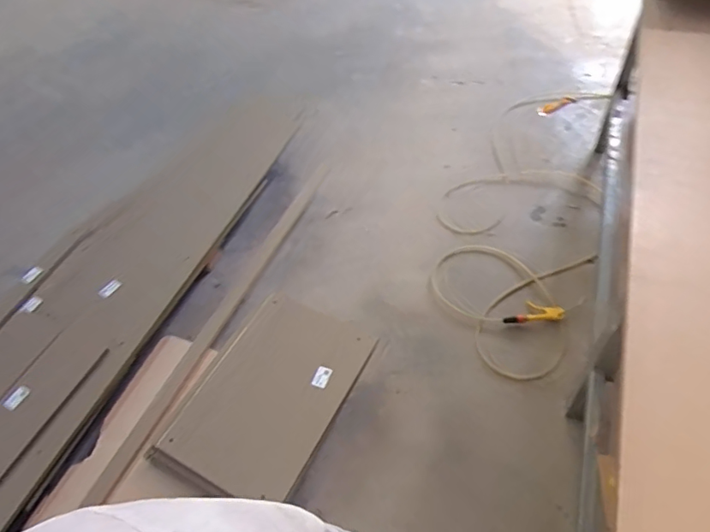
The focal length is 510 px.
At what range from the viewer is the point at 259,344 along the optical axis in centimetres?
149.0

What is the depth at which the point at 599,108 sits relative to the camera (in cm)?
226.2

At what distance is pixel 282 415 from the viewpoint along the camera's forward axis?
1363 millimetres

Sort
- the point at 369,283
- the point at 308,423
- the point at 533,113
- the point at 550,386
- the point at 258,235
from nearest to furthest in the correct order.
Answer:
the point at 308,423 < the point at 550,386 < the point at 369,283 < the point at 258,235 < the point at 533,113

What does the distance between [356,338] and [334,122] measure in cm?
108.8

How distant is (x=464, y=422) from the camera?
59.55 inches

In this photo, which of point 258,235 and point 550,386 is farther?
point 258,235

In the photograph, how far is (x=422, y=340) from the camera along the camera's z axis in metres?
1.68

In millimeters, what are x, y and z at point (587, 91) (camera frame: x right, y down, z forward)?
(1085, -812, 2367)

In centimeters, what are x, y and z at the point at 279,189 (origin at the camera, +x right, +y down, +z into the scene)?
(-30.8, -31.4, 208.2)

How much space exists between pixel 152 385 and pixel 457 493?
3.098 feet

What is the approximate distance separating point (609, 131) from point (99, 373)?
6.089ft

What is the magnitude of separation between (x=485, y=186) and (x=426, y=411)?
3.170 feet

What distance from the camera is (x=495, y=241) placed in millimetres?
1878

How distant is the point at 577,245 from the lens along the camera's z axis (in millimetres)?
1840

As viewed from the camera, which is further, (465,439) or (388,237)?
(388,237)

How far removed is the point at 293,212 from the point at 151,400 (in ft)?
2.69

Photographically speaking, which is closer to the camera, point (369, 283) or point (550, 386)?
point (550, 386)

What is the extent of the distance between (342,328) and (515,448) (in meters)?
0.60

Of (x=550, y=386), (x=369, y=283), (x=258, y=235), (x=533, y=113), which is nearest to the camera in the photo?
(x=550, y=386)

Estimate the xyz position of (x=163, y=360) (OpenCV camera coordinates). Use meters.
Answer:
(-0.585, 0.288, 1.550)

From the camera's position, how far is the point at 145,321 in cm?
160.3

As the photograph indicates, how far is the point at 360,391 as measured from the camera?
1.54m
